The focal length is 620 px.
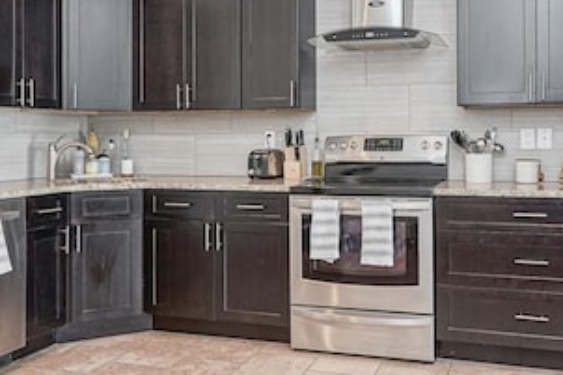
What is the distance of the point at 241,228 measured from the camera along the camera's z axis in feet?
12.1

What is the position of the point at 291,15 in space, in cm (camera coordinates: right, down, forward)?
(7, -105, 377)

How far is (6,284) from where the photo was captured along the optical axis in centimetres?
336

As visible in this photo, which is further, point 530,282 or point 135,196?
point 135,196

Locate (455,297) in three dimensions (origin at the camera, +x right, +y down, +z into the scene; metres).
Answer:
(0.91, 0.57, 3.23)

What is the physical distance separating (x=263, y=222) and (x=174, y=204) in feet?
1.90

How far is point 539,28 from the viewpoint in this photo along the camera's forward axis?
3.20m

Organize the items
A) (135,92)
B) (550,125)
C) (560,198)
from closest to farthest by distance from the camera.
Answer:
1. (560,198)
2. (550,125)
3. (135,92)

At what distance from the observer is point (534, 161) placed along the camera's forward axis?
346 centimetres

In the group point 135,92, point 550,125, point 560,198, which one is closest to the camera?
point 560,198

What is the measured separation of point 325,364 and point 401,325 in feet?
1.46

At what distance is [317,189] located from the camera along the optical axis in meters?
3.46

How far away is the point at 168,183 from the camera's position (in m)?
3.84

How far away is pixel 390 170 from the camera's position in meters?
3.76

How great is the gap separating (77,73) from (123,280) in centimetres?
133

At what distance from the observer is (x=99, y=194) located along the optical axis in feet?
12.5

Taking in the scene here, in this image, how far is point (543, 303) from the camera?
306 centimetres

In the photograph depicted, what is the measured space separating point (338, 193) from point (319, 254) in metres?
0.34

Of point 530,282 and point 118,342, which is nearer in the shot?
point 530,282

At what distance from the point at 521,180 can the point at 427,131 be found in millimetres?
651

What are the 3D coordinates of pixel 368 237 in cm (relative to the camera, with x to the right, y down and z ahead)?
(46, 26, 329)

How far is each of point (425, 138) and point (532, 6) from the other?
0.97 meters

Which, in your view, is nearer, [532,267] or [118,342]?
[532,267]
